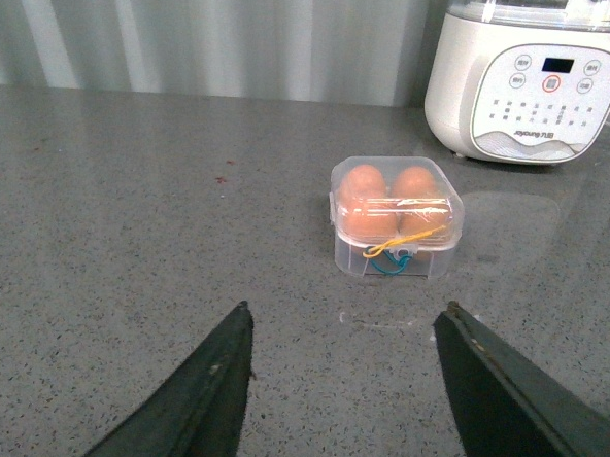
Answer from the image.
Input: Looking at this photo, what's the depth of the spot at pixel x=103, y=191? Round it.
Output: Around 0.43 meters.
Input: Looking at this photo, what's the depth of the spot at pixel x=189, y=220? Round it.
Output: Around 0.39 meters.
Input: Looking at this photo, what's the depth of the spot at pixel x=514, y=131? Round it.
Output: Around 0.48 meters.
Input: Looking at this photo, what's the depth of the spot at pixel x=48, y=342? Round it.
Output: Around 0.26 meters.
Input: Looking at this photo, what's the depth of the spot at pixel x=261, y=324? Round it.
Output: Around 0.28 meters.
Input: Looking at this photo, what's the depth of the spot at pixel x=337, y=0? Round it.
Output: Around 0.67 meters.
